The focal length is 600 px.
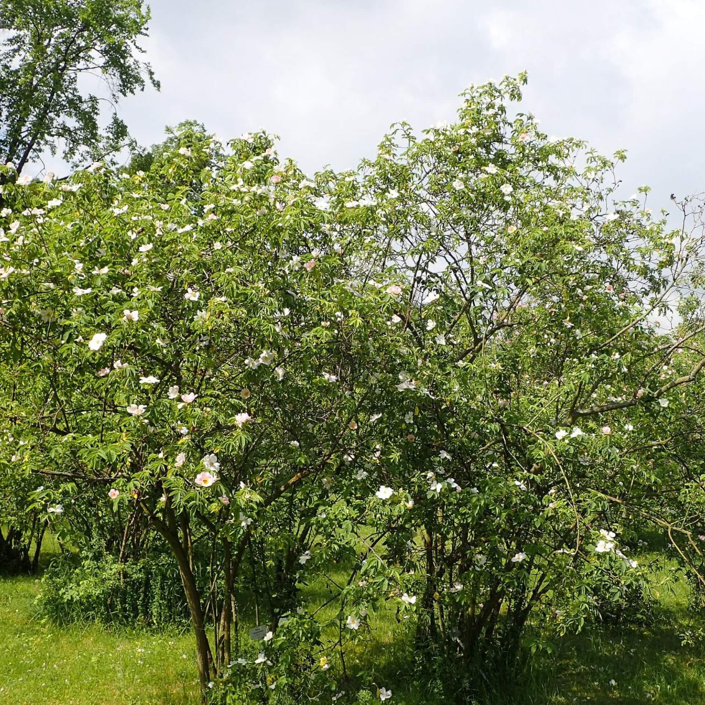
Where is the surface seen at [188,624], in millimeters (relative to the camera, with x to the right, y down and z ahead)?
(-1378, 2285, 5066)

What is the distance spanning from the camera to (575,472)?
10.8 feet

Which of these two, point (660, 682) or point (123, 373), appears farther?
point (660, 682)

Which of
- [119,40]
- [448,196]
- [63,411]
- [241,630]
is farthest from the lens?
[119,40]

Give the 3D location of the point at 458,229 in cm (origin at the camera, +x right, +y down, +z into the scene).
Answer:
(64, -75, 365)

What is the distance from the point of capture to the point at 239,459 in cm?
305

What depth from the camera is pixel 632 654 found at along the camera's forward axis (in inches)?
188

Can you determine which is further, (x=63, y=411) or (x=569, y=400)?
(x=569, y=400)

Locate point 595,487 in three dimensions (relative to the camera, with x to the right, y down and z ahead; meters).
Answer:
(1.36, 0.76, 3.38)

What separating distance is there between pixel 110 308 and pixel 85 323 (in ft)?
0.46

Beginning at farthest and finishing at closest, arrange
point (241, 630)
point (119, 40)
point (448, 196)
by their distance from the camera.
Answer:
point (119, 40) → point (241, 630) → point (448, 196)

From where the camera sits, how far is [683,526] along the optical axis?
3.10m

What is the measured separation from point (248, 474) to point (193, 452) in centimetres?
68

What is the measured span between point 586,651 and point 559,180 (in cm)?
362

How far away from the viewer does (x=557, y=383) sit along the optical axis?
3816 mm

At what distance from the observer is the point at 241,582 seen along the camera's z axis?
368cm

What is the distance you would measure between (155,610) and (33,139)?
39.1 ft

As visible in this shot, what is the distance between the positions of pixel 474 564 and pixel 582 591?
0.72 m

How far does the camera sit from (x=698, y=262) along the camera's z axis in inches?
133

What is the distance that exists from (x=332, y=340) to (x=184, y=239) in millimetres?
813

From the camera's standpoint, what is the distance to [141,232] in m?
2.75

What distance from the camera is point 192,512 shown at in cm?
237
